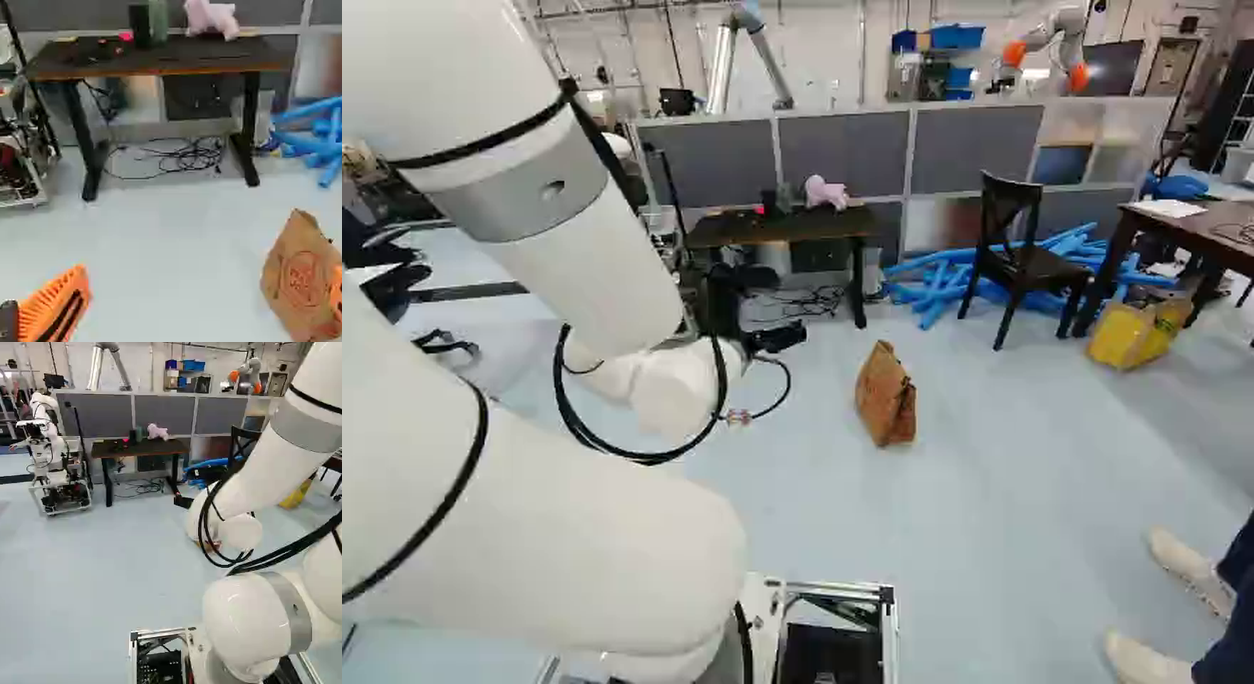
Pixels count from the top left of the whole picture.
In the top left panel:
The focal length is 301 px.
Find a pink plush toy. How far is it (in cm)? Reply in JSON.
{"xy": [211, 12], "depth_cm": 152.0}
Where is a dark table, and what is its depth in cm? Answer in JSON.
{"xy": [163, 61], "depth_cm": 128.0}
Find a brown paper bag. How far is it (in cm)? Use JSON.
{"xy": [301, 280], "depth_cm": 101.2}
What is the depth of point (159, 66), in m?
1.226
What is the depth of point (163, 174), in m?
1.778
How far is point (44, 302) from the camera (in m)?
0.141
